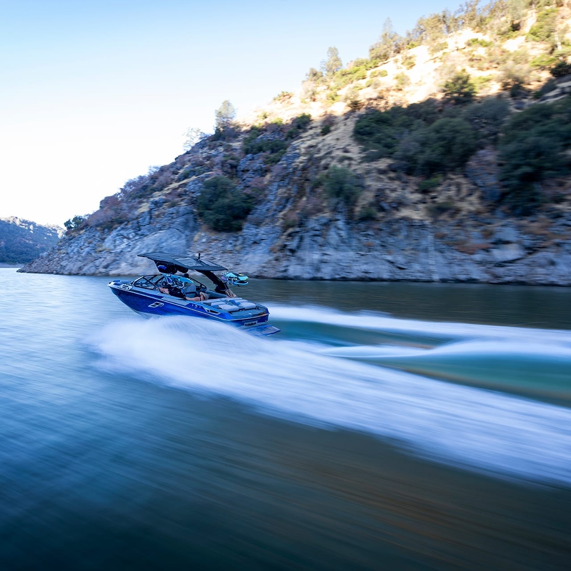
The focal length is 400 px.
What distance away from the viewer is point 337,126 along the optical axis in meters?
44.2

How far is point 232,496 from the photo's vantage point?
3.72 meters

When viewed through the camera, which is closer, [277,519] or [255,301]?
[277,519]

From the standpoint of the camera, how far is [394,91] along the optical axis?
4503 centimetres

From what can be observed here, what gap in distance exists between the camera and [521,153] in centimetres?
2648

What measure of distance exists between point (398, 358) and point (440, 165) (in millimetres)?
27849

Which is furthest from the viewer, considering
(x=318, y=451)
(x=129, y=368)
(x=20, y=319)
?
(x=20, y=319)

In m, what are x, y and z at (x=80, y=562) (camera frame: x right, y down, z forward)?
(-1.48, 2.00, 2.91)

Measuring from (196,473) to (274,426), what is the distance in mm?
1388

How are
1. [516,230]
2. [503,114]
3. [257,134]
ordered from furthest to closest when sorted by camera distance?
[257,134]
[503,114]
[516,230]

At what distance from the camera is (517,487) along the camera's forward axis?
383 centimetres

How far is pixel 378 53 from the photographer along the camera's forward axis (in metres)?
59.0

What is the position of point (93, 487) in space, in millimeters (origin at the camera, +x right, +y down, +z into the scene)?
(-1848, 1947, 3879)

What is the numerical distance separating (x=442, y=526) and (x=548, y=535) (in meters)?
0.79

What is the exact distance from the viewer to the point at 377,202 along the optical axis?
3231cm

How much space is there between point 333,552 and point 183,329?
7.82 meters

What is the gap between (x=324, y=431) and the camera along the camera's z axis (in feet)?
16.8

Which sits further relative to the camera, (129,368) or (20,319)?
(20,319)

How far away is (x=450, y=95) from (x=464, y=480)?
42098 millimetres

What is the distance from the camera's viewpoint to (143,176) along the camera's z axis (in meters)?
60.2

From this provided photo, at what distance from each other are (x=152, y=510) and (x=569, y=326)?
1233 cm

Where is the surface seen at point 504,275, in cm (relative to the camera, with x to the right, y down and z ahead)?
(1344, -64, 2472)

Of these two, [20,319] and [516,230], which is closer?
[20,319]
